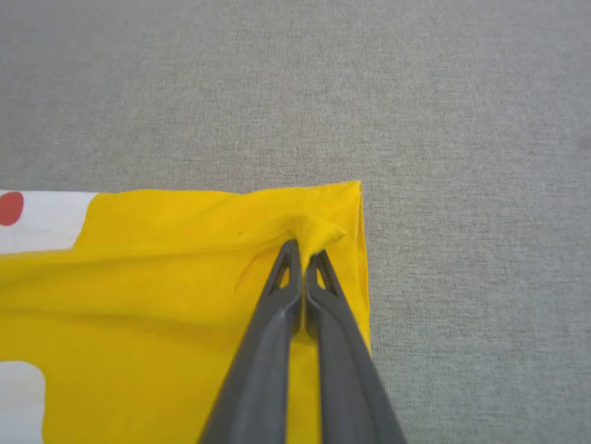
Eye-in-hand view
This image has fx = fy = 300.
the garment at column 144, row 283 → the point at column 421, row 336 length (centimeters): 12.7
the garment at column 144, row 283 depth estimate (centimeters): 14.0
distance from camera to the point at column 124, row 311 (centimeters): 13.8
